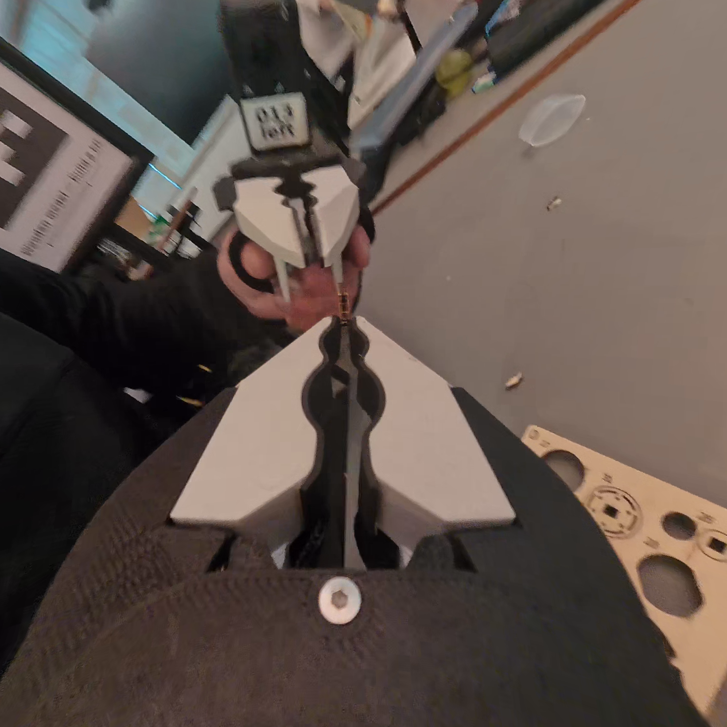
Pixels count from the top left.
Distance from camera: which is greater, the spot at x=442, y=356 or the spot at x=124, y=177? the spot at x=124, y=177
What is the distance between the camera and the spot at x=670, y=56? 26 centimeters
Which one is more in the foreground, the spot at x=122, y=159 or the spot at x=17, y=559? the spot at x=17, y=559
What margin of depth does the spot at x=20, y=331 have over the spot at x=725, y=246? 8 centimeters
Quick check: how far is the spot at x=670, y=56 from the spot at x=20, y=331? 52 centimeters
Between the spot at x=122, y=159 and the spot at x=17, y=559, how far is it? 52 centimeters
